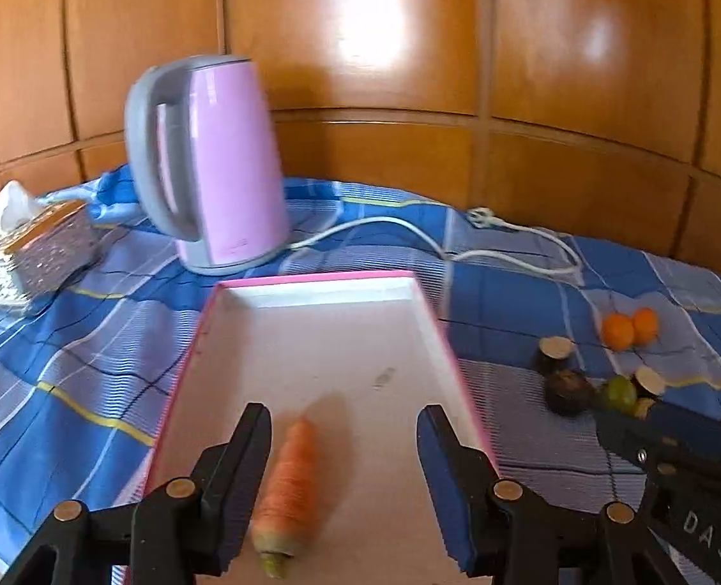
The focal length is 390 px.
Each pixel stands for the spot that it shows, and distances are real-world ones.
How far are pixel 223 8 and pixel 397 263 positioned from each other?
0.485 m

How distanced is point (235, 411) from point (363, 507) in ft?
0.369

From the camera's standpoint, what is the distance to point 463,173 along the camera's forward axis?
1.822ft

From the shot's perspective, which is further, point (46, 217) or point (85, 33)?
point (85, 33)

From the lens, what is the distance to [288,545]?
0.510ft

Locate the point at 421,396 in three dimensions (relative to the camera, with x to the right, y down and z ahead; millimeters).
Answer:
(44, 74, 271)

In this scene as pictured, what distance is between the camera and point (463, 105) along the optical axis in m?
0.503

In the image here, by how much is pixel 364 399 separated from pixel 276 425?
64 millimetres

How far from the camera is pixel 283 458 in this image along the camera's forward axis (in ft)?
0.679

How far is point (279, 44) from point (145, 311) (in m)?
0.425

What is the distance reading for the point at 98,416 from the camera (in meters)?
0.238

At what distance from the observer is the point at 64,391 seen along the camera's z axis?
0.252 meters

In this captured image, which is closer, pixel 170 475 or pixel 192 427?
pixel 170 475

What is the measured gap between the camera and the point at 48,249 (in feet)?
1.255

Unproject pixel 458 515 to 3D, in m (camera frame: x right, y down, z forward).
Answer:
(0.021, 0.047, 0.072)

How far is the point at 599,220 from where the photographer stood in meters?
0.541

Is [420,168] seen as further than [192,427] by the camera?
Yes

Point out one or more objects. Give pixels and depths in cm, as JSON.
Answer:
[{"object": "pink-rimmed tray", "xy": [435, 325], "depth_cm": 29.7}, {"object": "carrot", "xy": [290, 488], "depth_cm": 18.1}]
